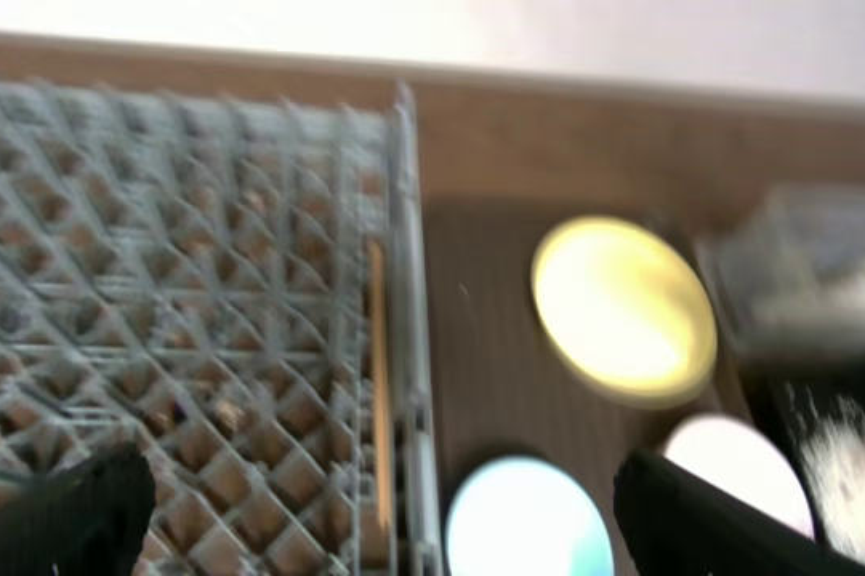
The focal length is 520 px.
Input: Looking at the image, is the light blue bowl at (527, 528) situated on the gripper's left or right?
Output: right
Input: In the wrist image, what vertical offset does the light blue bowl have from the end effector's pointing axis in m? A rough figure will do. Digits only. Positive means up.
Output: -0.27
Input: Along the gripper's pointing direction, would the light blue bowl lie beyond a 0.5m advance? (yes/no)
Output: no
